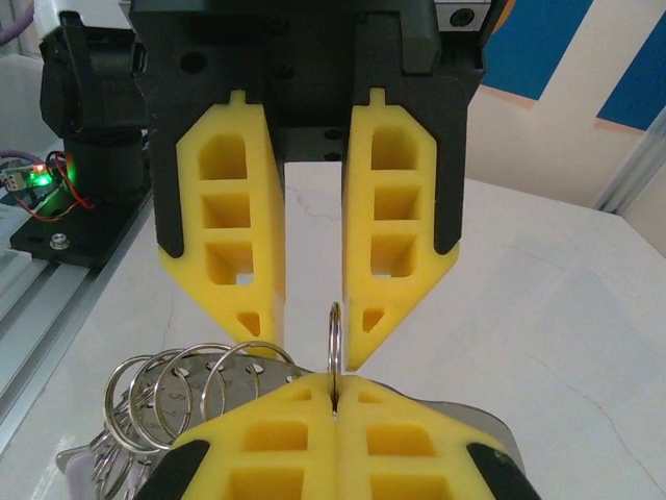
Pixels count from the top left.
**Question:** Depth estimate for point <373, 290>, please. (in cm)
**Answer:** 9.3 centimeters

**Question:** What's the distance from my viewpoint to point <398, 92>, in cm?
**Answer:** 9.1 centimeters

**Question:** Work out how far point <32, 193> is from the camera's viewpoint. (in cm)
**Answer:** 34.3 centimeters

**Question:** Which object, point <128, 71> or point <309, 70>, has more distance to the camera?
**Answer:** point <128, 71>

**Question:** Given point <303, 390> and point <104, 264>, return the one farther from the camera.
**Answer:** point <104, 264>

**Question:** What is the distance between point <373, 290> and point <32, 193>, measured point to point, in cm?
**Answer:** 36.7 centimeters

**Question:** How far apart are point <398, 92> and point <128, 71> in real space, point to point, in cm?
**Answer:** 27.8 centimeters

